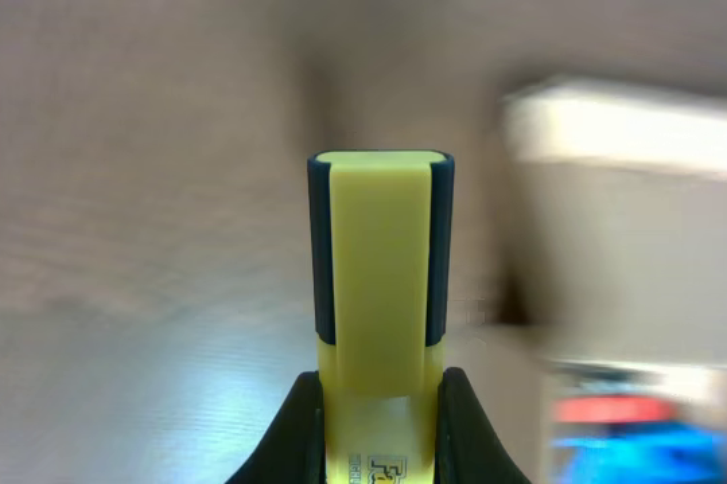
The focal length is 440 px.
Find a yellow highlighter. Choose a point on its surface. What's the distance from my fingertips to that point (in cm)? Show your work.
Where the fingertips would meet: pixel (366, 397), depth ≈ 9.5 cm
Yellow highlighter: pixel (381, 190), depth ≈ 6.9 cm
Forward = object depth - fingertip depth = 6.9 - 9.5 = -2.6 cm
Right of the fingertips ≈ 0.3 cm
Down from the fingertips ≈ -4.2 cm
Distance = √(forward² + right² + down²) = √((-2.6)² + 0.3² + (-4.2)²) = 4.9 cm
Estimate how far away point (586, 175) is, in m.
0.287
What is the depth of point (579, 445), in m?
0.266
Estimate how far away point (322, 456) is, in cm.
8.2
